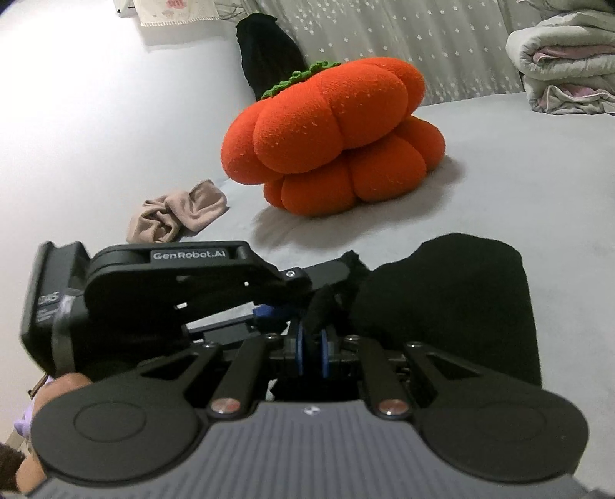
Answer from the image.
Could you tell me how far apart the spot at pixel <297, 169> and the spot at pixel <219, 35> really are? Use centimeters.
~235.5 centimeters
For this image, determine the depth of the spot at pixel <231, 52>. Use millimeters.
~1899 millimeters
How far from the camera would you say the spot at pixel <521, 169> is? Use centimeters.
~34.6 centimeters
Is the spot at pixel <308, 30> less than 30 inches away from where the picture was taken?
nope
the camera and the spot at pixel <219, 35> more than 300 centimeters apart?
nope
